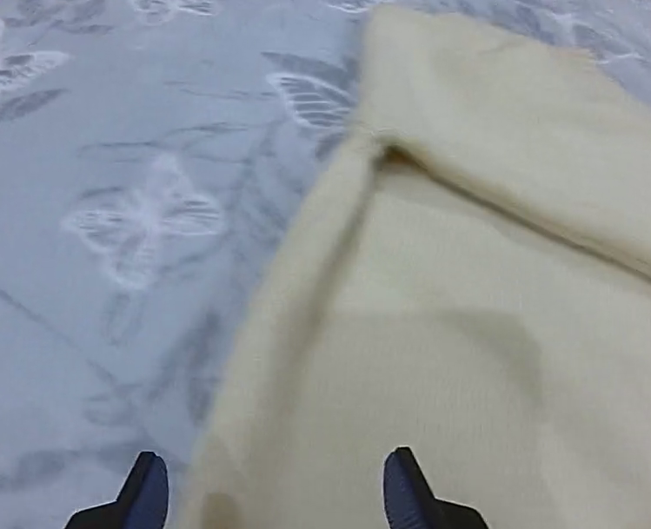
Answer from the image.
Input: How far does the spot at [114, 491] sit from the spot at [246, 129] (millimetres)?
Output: 189 mm
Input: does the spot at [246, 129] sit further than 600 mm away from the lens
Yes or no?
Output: no
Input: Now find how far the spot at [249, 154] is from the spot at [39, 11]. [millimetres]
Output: 233 mm
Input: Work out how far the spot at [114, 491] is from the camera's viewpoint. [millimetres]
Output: 162 mm
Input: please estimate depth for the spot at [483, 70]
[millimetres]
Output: 320 mm
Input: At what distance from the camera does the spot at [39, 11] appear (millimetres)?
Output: 333 mm
